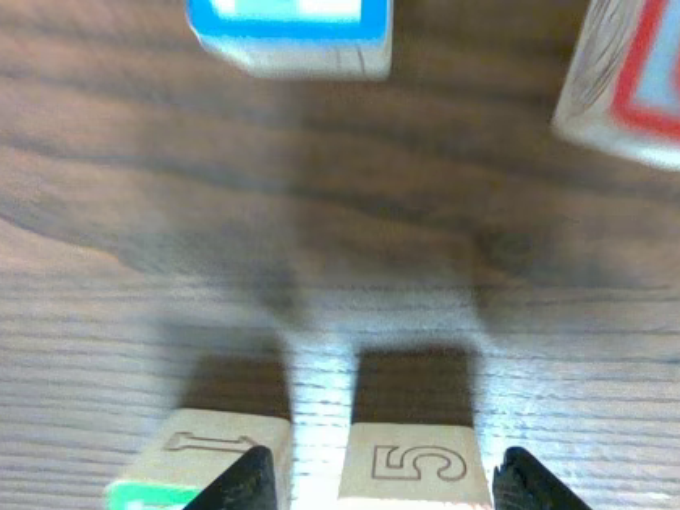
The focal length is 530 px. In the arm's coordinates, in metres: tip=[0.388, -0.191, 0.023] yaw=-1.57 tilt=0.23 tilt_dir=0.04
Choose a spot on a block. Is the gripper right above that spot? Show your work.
Block: pixel (415, 502)
Where the gripper would land: (376, 455)
Gap right in the picture ≈ 0.007 m
Gap up in the picture ≈ -0.005 m
Picture right, in the arm's axes = (cos(yaw), sin(yaw)) = (cos(-1.57), sin(-1.57)) = (0.001, -1.000)
Picture up, in the arm's axes = (-sin(yaw), cos(yaw)) = (1.000, 0.001)
Move = gap right × picture right + gap up × picture up = 0.007 × (0.001, -1.000) + (-0.005) × (1.000, 0.001) = (-0.005, -0.007) m
Target = tip + move = (0.388, -0.191) + (-0.005, -0.007) = (0.383, -0.198) m
Length of the move = √((-0.005)² + (-0.007)²) = 0.009 m
Lined up (within 0.02 m)? 0.009 < 0.02, so yes
